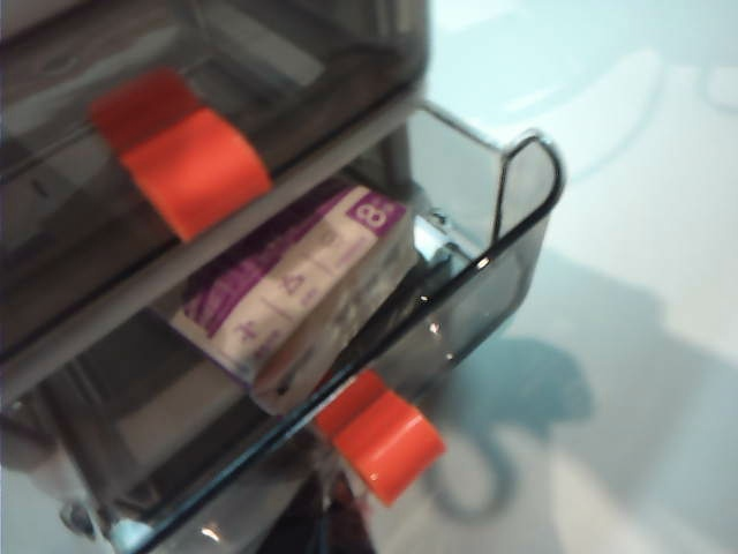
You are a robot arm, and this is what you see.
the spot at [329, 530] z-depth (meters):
0.08
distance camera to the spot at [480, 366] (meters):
0.19
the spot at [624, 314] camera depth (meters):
0.20
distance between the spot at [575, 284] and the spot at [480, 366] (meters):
0.05
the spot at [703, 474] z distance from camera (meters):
0.16
